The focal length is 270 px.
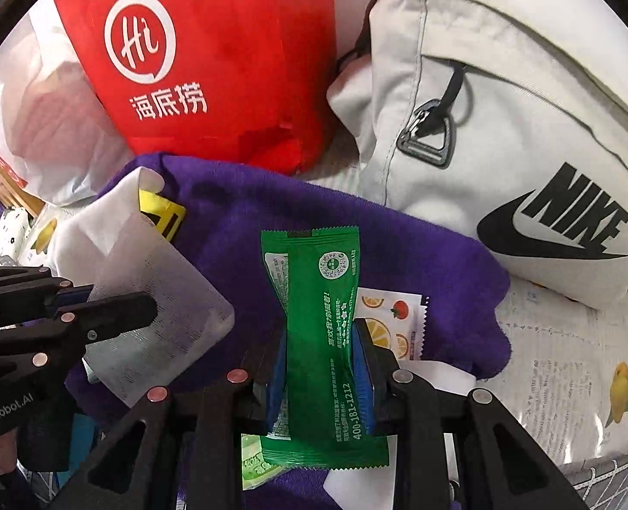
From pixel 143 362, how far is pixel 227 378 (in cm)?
7.5

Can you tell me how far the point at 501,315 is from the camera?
152mm

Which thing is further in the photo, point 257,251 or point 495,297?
point 257,251

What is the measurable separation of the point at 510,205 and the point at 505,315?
0.083 metres

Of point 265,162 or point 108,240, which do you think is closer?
point 108,240

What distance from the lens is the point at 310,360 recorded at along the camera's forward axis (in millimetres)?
109

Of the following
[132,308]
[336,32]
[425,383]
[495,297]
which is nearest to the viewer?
[425,383]

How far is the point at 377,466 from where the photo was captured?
8.2 centimetres

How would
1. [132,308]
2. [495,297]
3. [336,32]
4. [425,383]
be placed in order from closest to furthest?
[425,383] → [132,308] → [495,297] → [336,32]

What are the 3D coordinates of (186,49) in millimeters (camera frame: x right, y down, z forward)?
(-85, -137, 123)

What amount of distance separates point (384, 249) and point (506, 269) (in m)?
0.091

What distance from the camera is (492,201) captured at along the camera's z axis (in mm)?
125

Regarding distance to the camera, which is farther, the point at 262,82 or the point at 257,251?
the point at 257,251

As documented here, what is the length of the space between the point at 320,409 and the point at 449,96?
17.0cm

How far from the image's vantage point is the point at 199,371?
149 millimetres

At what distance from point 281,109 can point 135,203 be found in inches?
4.72

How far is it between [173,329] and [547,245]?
224 millimetres

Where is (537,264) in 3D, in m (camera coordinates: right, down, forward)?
(0.152, 0.006, 0.133)

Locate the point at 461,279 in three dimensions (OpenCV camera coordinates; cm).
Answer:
(8.9, 1.4, 14.3)

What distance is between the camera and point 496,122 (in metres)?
0.105

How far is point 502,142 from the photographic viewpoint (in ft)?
0.352

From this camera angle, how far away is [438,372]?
91 millimetres

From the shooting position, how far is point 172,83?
0.149m
